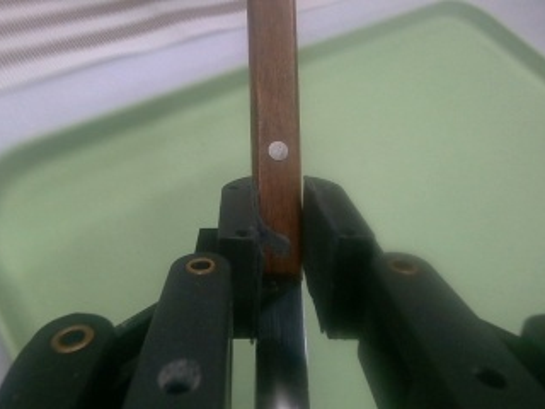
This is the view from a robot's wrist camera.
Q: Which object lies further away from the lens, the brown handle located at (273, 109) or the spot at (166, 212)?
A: The spot at (166, 212).
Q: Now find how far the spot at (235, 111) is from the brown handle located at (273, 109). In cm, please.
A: 10.1 centimeters.
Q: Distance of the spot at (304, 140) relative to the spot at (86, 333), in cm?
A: 15.8 centimeters.
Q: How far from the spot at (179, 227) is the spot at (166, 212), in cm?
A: 0.9 centimeters.
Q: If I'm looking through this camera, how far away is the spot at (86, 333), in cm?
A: 5.8 centimeters.
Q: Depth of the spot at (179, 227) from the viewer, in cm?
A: 15.3 centimeters.
